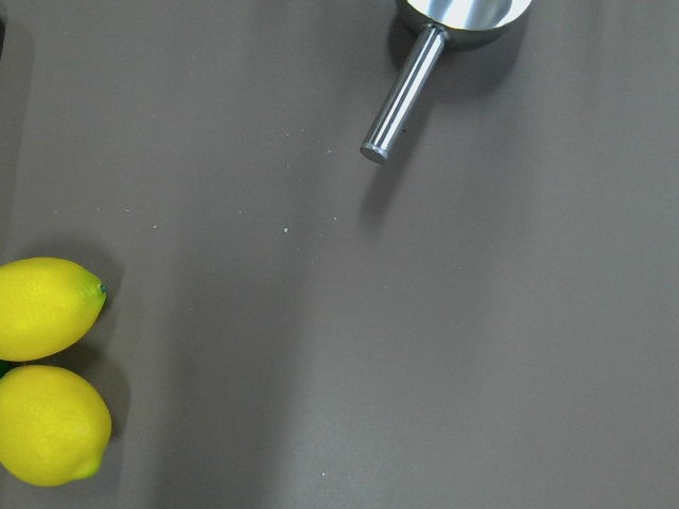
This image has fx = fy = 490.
1. Looking at this photo, what's the depth of the surface at [25, 372]? No need to be exact.
It's roughly 32 cm from the lens.
2. Report the depth value at the surface at [231, 389]. No need to be exact.
Around 36 cm.
3. If you stretched a string from the surface at [25, 372] straight to the surface at [272, 217], how long would it be? No need to be exact.
roughly 19 cm
4. Using depth, how far is the surface at [554, 301] from the surface at [547, 217]? No need to be exact.
It comes to 6 cm.
5. How far from the camera would you say the surface at [272, 20] is? No need to be exact.
I'd estimate 37 cm.
